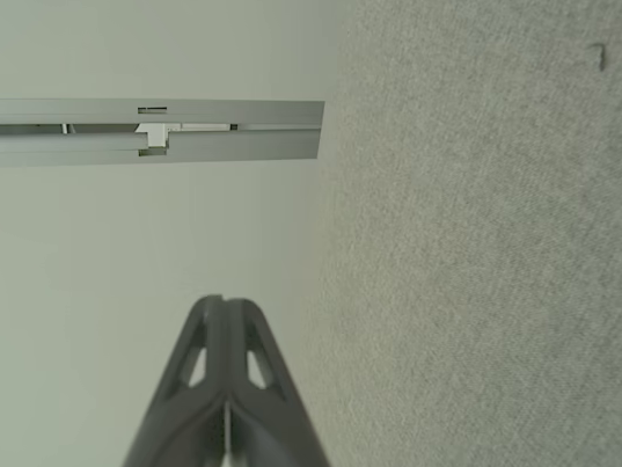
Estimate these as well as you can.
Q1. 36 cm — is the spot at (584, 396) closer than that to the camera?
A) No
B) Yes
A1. B

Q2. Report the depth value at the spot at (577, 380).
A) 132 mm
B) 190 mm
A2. B

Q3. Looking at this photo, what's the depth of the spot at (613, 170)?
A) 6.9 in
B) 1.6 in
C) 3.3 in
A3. A

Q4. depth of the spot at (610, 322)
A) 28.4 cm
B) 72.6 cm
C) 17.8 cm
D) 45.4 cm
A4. C

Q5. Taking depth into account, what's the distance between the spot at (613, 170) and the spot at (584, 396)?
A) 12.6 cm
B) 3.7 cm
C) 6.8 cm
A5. C

